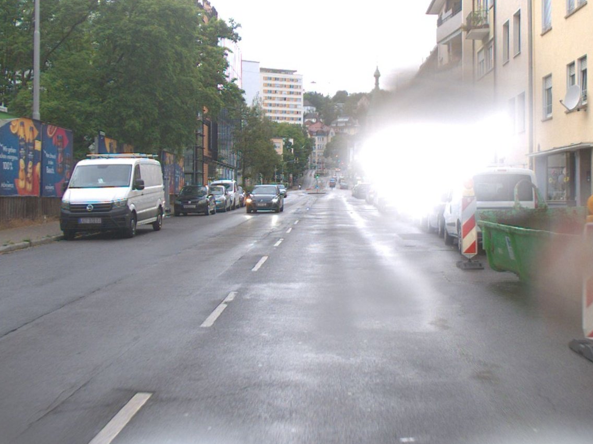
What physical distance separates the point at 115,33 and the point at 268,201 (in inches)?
457

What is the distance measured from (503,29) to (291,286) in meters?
27.9

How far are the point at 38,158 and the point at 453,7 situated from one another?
3334 centimetres

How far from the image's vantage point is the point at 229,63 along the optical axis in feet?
180

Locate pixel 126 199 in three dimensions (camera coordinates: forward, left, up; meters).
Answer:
(24.58, 4.87, 0.62)

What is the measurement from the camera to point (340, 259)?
16.4 meters

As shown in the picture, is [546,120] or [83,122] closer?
[546,120]

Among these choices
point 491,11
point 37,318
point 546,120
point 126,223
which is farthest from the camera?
point 491,11

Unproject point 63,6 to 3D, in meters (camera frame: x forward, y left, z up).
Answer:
(39.59, 10.86, 9.59)

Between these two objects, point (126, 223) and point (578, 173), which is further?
point (578, 173)

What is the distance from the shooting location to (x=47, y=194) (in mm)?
31244

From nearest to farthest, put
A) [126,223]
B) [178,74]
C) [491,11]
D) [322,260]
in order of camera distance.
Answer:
[322,260], [126,223], [491,11], [178,74]

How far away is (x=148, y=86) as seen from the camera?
41385 mm

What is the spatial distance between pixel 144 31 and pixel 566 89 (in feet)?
66.1

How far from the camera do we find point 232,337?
317 inches

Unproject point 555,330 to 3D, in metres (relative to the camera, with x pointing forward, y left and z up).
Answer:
(8.08, -2.52, -1.01)

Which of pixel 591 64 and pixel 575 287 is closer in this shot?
pixel 575 287

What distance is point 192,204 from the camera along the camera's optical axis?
4022 cm

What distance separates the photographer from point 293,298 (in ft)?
35.7

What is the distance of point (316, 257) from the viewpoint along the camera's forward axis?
56.5ft

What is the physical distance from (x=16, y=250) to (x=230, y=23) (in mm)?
39135

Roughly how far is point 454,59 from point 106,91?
23625mm

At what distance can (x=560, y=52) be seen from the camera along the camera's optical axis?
92.9 ft
